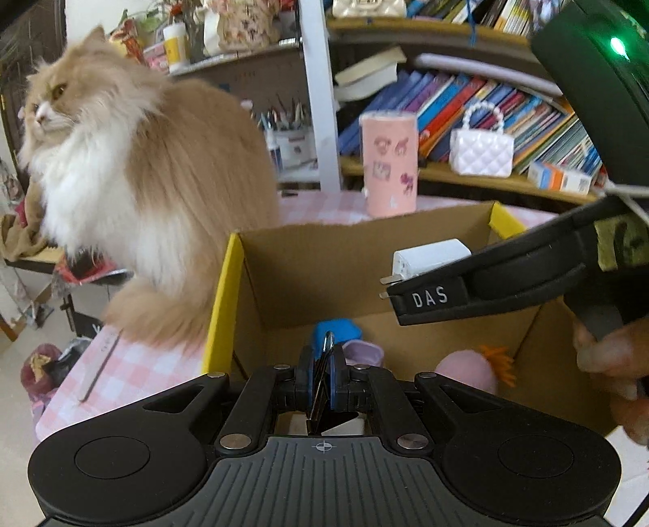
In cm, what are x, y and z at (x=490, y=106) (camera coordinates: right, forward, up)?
(31.3, 44.3, 33.0)

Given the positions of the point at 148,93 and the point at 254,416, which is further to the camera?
the point at 148,93

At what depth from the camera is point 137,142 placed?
229 millimetres

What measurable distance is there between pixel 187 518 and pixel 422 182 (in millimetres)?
605

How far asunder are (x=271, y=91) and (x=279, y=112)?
0.090m

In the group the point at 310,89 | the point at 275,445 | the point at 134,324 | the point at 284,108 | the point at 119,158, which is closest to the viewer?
the point at 275,445

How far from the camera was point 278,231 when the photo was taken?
24.3cm

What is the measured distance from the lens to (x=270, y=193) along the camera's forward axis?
33.5cm

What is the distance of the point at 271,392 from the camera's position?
3.27 inches

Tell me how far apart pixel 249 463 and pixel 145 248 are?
0.279 m

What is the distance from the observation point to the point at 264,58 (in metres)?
0.680

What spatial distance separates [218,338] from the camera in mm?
158

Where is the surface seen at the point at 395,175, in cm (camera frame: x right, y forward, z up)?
(10.2, 42.0, 15.4)

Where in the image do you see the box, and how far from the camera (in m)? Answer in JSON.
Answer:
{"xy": [325, 276], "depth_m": 0.275}

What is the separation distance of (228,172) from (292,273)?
0.416 feet

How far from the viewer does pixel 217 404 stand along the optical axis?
0.080 meters

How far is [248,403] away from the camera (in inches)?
2.98

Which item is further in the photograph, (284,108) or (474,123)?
(284,108)
